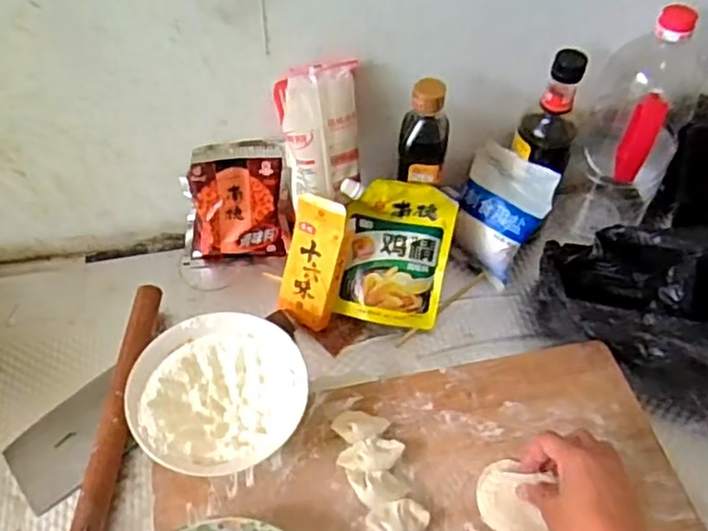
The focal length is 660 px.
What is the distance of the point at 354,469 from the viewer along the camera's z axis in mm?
625

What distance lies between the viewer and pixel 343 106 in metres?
0.69

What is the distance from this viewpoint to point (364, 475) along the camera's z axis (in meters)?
0.62

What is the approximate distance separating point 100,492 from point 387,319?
0.35 m

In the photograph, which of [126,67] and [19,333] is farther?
[19,333]

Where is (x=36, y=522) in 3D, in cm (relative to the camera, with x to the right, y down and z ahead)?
(-30.7, 24.9, 62.5)

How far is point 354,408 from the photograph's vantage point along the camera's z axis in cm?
67.8

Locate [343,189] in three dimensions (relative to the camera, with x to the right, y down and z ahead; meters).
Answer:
(-0.012, -0.083, 0.725)

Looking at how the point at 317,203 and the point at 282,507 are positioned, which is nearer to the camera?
the point at 282,507

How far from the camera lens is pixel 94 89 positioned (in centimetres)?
65.8

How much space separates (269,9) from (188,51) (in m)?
0.09

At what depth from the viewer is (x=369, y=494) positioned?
0.61m

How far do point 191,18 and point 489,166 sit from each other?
0.37 metres

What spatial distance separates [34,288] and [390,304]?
438 millimetres

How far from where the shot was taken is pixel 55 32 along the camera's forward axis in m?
0.60

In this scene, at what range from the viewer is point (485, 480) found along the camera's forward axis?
0.63 m

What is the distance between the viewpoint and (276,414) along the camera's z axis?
0.65 metres

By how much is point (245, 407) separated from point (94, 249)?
325mm

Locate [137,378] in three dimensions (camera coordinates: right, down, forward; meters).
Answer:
(-0.212, 0.110, 0.637)

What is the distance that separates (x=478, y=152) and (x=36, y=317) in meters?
0.56

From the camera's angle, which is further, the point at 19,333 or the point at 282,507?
the point at 19,333
